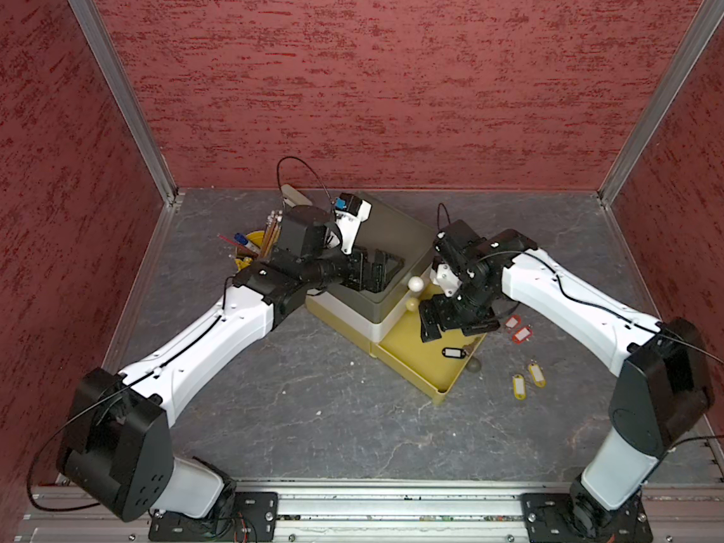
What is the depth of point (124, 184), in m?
1.058
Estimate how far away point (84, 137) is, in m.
0.904
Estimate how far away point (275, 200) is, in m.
1.208
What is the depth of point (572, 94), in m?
1.040
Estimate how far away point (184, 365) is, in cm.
47.3
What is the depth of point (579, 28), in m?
0.925
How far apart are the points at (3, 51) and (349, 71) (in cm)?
59.8
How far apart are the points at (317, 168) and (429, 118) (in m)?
0.325
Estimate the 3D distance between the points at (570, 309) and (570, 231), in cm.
68.8
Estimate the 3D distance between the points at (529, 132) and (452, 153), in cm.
19.1
